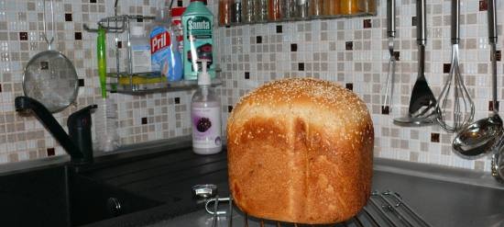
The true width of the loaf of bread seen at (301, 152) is 0.19m.
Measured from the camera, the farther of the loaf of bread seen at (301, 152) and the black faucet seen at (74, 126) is the black faucet.
